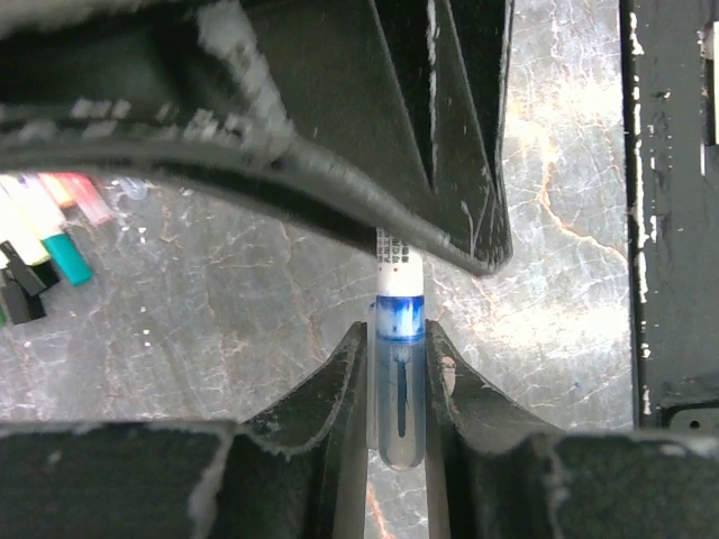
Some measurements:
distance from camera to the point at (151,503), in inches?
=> Depth: 1.3 in.
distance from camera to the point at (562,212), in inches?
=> Depth: 10.9 in.
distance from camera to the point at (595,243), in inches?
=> Depth: 10.9 in.
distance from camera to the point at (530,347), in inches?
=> Depth: 11.2 in.
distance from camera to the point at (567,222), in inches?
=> Depth: 10.9 in.
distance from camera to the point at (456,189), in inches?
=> Depth: 4.2 in.
